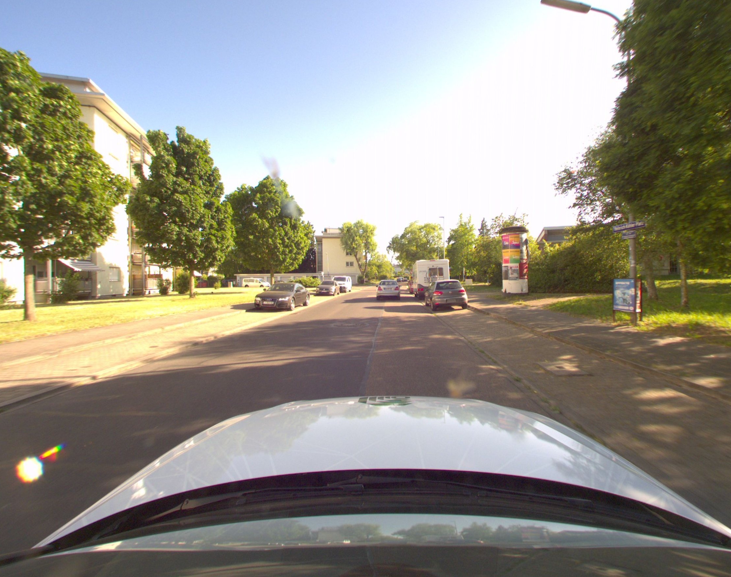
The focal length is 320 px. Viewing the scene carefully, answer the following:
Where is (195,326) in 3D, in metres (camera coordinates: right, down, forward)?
(-5.70, 1.27, 11.07)

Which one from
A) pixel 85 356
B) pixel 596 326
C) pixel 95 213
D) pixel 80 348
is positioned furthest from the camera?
pixel 95 213

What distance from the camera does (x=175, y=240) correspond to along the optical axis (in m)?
20.1

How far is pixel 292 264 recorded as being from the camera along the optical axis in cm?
3261

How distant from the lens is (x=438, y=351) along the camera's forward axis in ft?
21.9

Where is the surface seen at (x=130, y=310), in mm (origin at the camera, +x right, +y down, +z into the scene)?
(-10228, 944, 14463)

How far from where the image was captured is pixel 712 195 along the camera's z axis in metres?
5.25

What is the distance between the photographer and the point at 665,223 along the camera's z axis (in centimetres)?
583

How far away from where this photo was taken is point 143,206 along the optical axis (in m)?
20.0

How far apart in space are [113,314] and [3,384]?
8835mm

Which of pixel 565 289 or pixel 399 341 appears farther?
pixel 565 289

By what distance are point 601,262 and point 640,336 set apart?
14.4 m

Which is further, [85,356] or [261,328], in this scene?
[261,328]

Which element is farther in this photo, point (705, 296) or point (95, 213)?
point (705, 296)

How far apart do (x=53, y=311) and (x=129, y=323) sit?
701 cm

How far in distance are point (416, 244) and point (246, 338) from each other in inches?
2543

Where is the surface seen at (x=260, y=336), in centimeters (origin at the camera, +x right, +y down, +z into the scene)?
(-296, 134, 925)

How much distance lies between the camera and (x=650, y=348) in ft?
18.8

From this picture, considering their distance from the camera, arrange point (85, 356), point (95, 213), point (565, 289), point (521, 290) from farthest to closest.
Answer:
point (565, 289), point (521, 290), point (95, 213), point (85, 356)

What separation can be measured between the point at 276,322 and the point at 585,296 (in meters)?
15.4

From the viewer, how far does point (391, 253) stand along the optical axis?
234 ft

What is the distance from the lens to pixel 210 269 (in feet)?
77.3

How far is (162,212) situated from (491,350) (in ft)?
70.4
